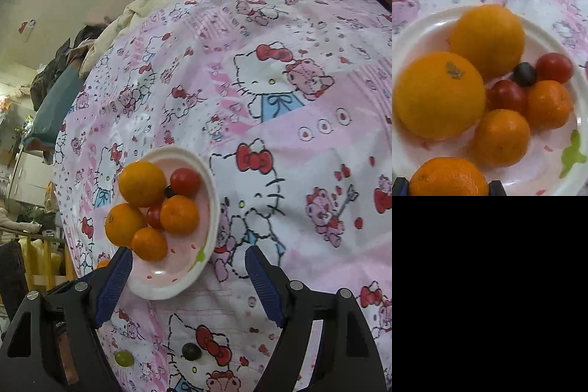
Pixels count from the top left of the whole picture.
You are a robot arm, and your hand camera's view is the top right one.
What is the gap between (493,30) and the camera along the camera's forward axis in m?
0.160

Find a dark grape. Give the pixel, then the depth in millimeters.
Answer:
(524, 74), 203 millimeters

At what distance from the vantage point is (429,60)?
5.40 inches

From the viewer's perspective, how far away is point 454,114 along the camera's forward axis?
134mm

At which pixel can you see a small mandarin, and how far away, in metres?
(502, 138), 0.147 metres

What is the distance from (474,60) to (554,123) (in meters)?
0.084

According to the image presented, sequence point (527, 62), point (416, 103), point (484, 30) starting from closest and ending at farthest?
1. point (416, 103)
2. point (484, 30)
3. point (527, 62)

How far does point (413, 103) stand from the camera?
129 mm

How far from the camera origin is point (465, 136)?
17.2cm

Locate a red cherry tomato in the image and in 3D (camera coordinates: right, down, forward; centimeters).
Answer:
[506,96], at (1.3, -0.1, 17.7)

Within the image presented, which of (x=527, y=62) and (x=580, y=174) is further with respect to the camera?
(x=527, y=62)

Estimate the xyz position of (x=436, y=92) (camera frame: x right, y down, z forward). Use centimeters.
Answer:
(-3.1, -0.3, 12.8)

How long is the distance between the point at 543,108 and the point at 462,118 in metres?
0.073

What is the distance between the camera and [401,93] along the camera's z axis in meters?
0.135

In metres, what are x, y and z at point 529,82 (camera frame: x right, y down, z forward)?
(0.037, -0.015, 0.203)

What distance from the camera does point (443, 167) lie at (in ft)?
0.334

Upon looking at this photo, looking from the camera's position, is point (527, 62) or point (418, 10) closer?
point (418, 10)

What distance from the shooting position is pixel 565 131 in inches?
8.03

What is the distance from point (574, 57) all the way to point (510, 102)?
117mm
